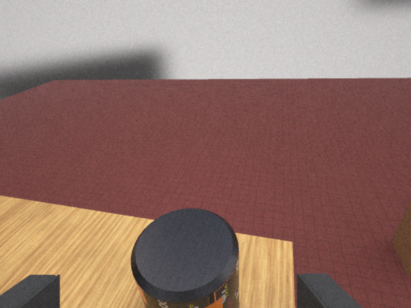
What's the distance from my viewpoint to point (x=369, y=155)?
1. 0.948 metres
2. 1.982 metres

2. 1.982 metres

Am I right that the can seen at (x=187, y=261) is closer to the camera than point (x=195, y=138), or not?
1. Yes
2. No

1. Yes

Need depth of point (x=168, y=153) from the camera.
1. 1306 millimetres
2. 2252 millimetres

2. 2252 millimetres

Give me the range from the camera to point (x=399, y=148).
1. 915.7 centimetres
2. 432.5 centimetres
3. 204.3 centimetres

3. 204.3 centimetres

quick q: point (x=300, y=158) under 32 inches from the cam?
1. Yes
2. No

2. No

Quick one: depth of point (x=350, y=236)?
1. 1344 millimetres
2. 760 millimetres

1. 1344 millimetres

